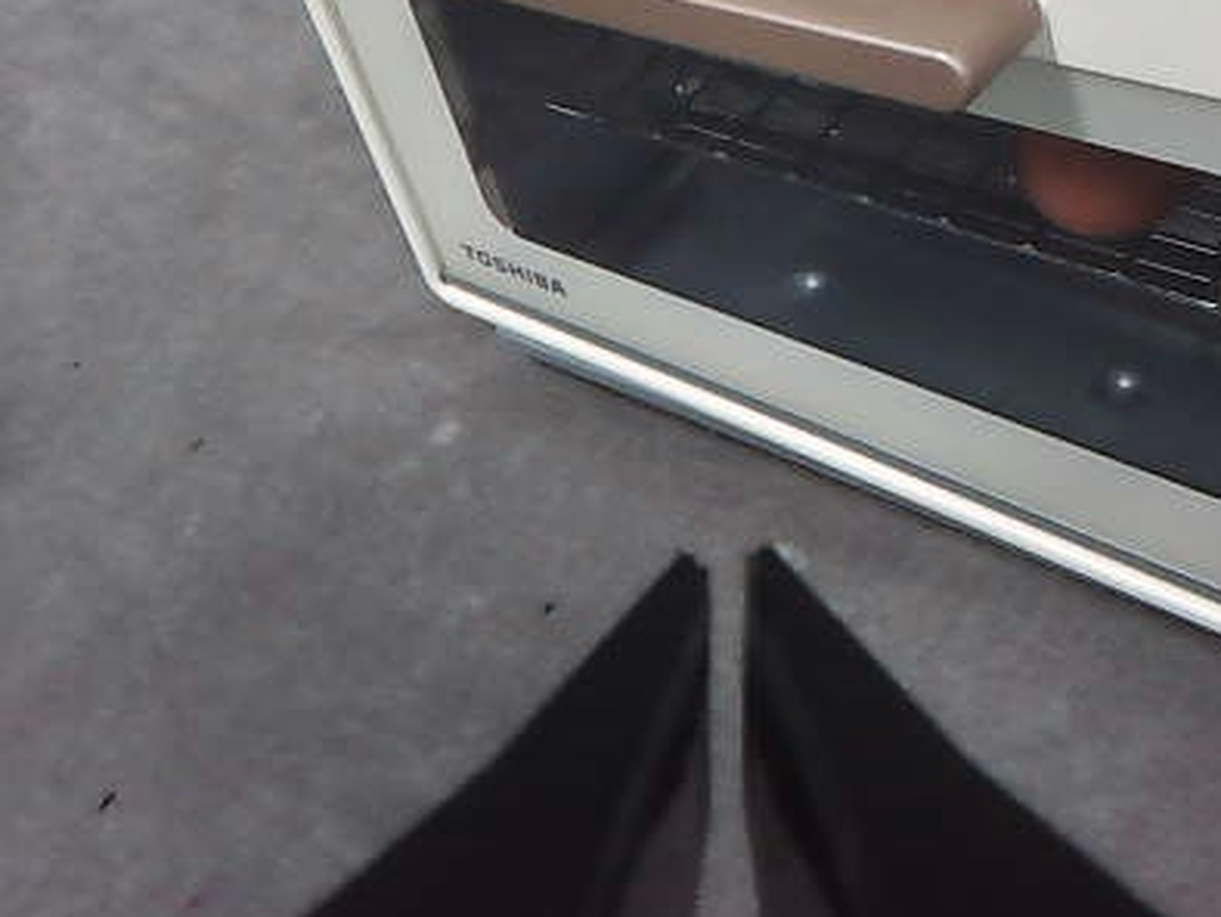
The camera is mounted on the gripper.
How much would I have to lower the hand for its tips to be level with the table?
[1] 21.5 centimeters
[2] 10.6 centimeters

1

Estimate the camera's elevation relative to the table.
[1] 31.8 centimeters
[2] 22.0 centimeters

1

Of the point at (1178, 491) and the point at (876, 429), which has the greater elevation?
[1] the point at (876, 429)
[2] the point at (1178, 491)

2

